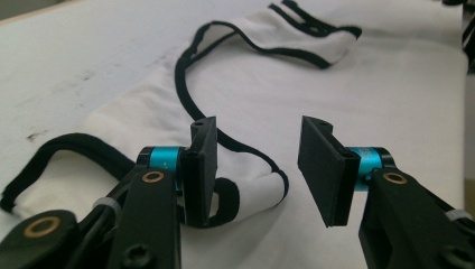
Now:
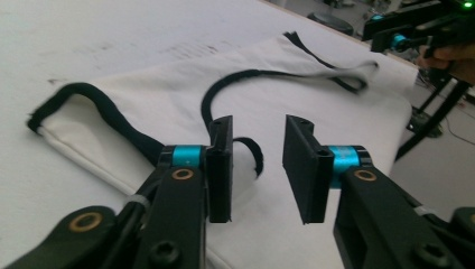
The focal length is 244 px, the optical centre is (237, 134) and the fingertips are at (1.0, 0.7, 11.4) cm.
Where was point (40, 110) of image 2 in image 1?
[11, 186]
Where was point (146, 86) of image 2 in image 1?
[132, 109]
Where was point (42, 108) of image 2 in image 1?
[13, 183]
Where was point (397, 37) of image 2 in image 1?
out of view
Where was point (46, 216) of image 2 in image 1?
out of view
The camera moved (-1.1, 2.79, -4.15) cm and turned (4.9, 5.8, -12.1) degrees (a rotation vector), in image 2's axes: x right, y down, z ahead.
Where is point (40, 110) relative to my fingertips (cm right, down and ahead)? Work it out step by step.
Same point in image 1: (11, 186)
Lens distortion: small
Without the rotation = (11, 186) rotated by (-4.9, -5.8, 12.1) degrees = (-53, 157)
Parallax in x = -53 − 40 = -93 px
Pixels from centre = -53 − 237 = -290 px
Depth = (focal length × move right − pixels from centre × move ahead) / parallax = (244 × (-1.1) − (-290) × (-4.15)) / (-93) = (-268.4 − 1203.5) / (-93) = -1471.9 / (-93) = 15.8 cm
Right of the camera ≈ -12.9 cm
Down from the camera ≈ -1.6 cm
From the fingertips = (right, down, depth) − fingertips = (-12.9, -1.6, 15.8) − (1.0, 0.7, 11.4) = (-13.9, -2.3, 4.4) cm
Would closing now pinch that exact spot? no
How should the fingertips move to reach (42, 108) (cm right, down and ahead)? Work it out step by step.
Same point in image 1: (13, 183)
Lens distortion: small
Without the rotation = (13, 183) rotated by (-4.9, -5.8, 12.1) degrees = (-50, 154)
Parallax in x = -50 − 42 = -92 px
Pixels from centre = -50 − 237 = -287 px
Depth = (focal length × move right − pixels from centre × move ahead) / parallax = (244 × (-1.1) − (-287) × (-4.15)) / (-92) = (-268.4 − 1191.05) / (-92) = -1459.45 / (-92) = 15.9 cm
Right of the camera ≈ -12.9 cm
Down from the camera ≈ -1.7 cm
From the fingertips = (right, down, depth) − fingertips = (-12.9, -1.7, 15.9) − (1.0, 0.7, 11.4) = (-13.9, -2.4, 4.5) cm
Would closing now pinch that exact spot? no
